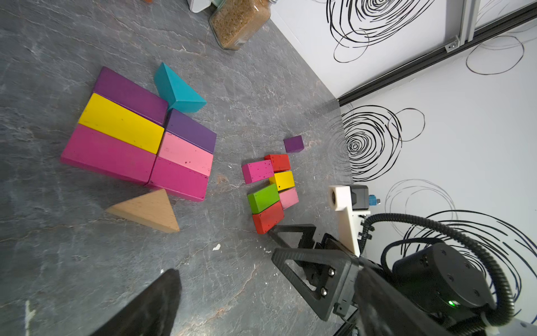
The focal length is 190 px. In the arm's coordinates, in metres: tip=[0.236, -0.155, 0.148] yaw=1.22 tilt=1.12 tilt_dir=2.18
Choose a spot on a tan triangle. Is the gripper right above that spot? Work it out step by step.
Tan triangle: pixel (148, 209)
Where the gripper would land: (154, 263)
Error right in the picture ≈ -0.024 m
Error up in the picture ≈ 0.041 m
Picture right, in the arm's axes = (cos(yaw), sin(yaw)) = (cos(1.22), sin(1.22)) = (0.344, 0.939)
Picture up, in the arm's axes = (-sin(yaw), cos(yaw)) = (-0.939, 0.344)
Move = error right × picture right + error up × picture up = -0.024 × (0.344, 0.939) + 0.041 × (-0.939, 0.344) = (-0.047, -0.008) m
Goal = tip + move = (0.236, -0.155) + (-0.047, -0.008) = (0.189, -0.163) m
Distance to move = √((-0.047)² + (-0.008)²) = 0.048 m
Lined up (within 0.02 m)? 0.048 ≥ 0.02, so no
